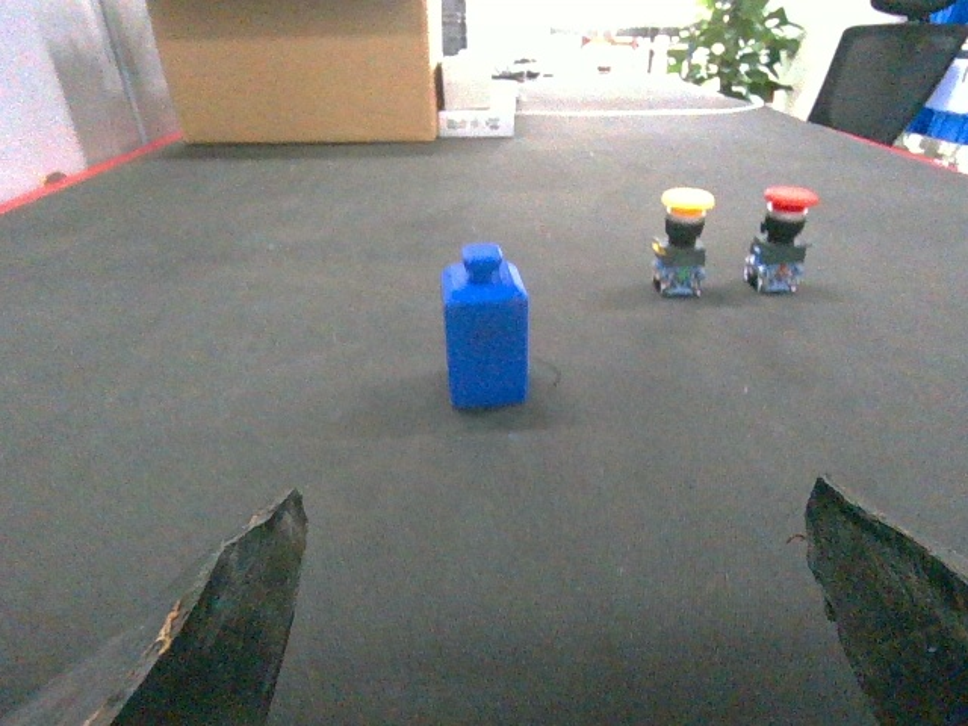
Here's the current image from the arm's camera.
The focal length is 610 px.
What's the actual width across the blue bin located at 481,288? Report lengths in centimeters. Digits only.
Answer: 4.6
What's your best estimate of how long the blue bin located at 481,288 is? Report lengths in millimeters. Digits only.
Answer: 96
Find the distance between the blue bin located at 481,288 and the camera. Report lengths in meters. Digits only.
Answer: 0.337
